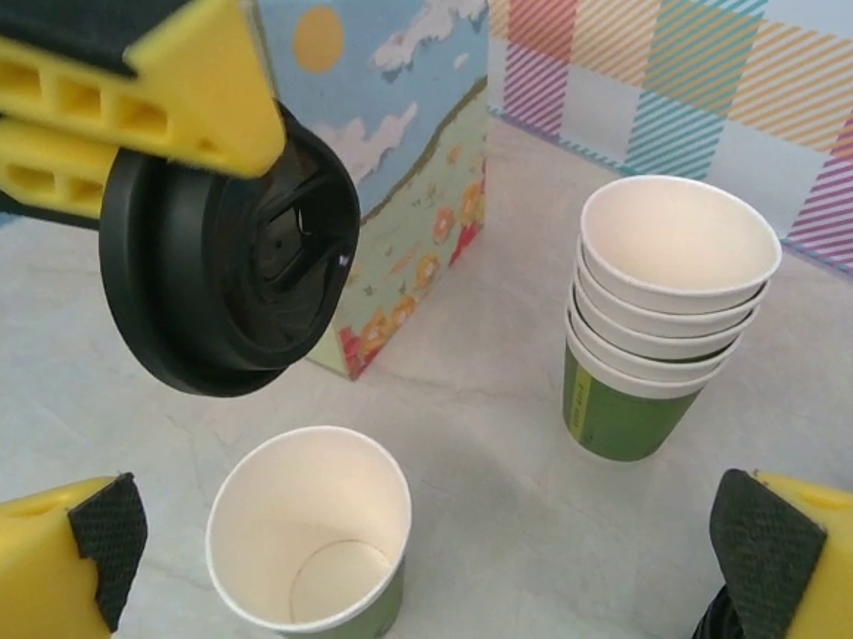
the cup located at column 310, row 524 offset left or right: 6 cm left
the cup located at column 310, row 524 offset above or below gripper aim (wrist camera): 19 cm down
